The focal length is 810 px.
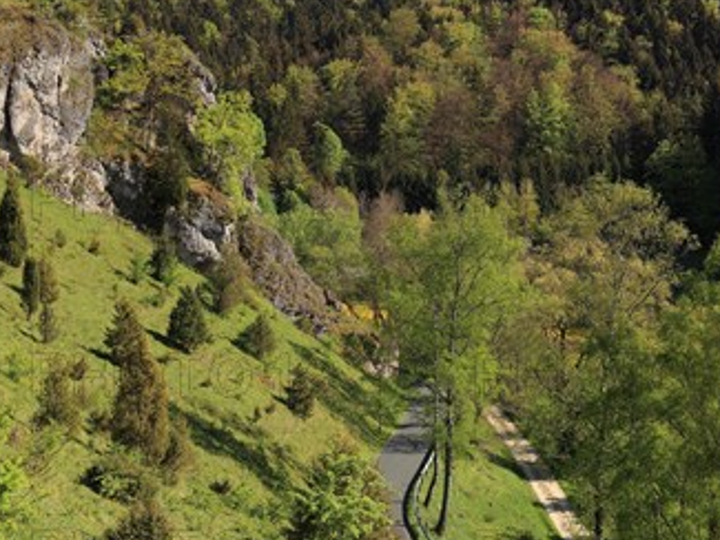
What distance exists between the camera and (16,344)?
2940 centimetres

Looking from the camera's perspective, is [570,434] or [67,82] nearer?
[570,434]

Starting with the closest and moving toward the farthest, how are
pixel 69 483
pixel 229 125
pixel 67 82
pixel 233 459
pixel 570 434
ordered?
pixel 69 483 → pixel 233 459 → pixel 570 434 → pixel 67 82 → pixel 229 125

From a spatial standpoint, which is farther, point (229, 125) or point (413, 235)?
point (229, 125)

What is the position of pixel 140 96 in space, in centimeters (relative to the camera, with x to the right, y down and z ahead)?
(-1620, -1287, 5805)

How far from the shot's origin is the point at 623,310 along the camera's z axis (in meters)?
43.6

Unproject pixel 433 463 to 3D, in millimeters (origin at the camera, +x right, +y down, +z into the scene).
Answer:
(3770, 10363, 44415)

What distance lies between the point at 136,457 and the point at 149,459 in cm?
97

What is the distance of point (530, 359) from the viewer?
179 feet

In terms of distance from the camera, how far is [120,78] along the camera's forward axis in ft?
183

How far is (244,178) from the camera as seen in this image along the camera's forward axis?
67.4m

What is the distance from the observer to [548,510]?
4763cm

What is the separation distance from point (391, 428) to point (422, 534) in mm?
15720

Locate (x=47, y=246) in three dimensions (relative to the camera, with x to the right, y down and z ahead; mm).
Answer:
(-16074, -1194, 39952)

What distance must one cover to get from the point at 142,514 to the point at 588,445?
55.5ft

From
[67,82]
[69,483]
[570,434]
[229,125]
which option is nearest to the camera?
[69,483]

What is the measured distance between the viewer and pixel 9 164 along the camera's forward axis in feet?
152

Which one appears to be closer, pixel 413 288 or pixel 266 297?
pixel 413 288

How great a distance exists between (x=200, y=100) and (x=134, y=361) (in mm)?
37854

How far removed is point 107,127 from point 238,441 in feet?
94.6

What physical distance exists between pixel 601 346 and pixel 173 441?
16.9 m

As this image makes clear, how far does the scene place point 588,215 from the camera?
235ft

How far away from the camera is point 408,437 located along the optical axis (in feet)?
171
